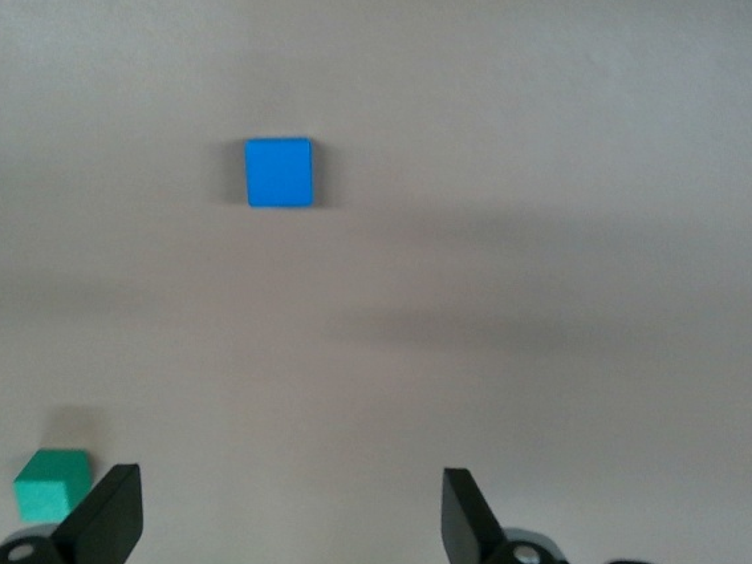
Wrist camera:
Input: Is the blue block at pixel <279, 165> found on the right side of the jaws from the camera's view? (Y/N)
Output: N
Input: Up or down relative to the camera picture to get the arm pointing at the blue block at pixel <279, 165>?
Output: Up
Input: Tell me how much farther the gripper must advance to line up with the blue block at pixel <279, 165>.
Output: Approximately 239 mm
